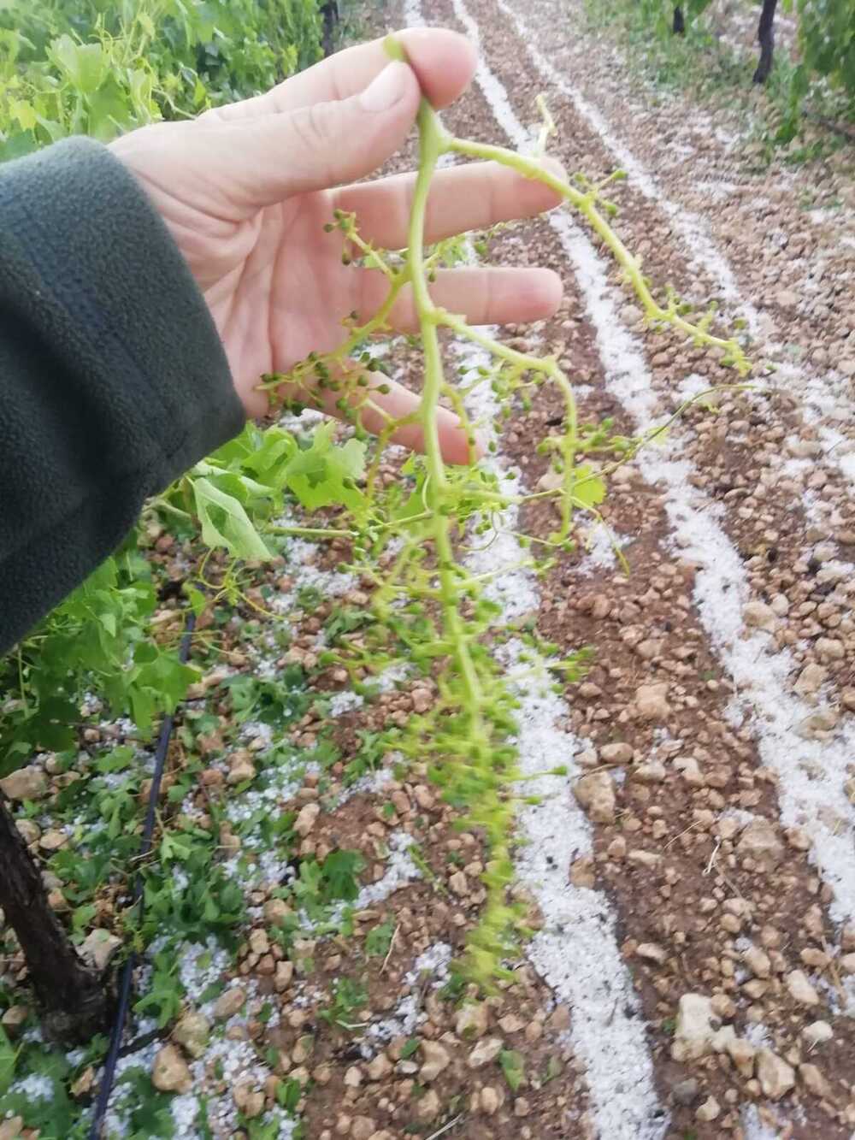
distance camera the pebble at (693, 1027)
Roughly is fine.

95 cm

Is the gap between the camera and the green vine leaf at (226, 522) smaller than 49 cm? Reply YES or NO.

NO

distance from camera to the spot at pixel (268, 138)? Roughly is fine.

70 cm

How far from the green vine leaf at (226, 522) is the pebble at (693, 1027)? Roughly is fine.

48 cm

